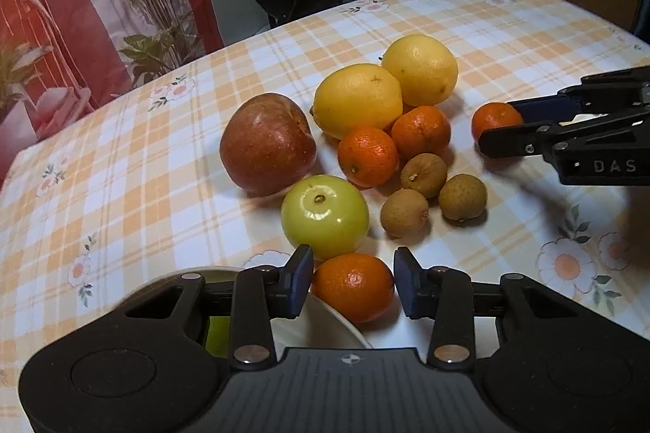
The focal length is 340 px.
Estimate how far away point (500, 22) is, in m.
0.352
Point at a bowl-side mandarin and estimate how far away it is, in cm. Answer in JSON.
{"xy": [352, 288], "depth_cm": 14.1}
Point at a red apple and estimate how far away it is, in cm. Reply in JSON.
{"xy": [267, 143], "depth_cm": 19.5}
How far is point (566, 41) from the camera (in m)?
0.313
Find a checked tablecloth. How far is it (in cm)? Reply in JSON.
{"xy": [131, 148], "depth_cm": 29.7}
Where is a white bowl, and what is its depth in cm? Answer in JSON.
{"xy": [334, 325], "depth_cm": 13.8}
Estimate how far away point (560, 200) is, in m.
0.192
